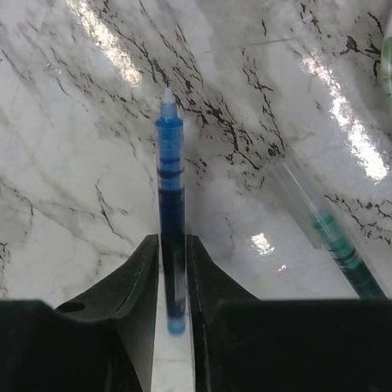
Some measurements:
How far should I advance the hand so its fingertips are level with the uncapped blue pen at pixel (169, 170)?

12 millimeters

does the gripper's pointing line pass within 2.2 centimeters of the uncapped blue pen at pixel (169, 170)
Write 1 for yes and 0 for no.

0

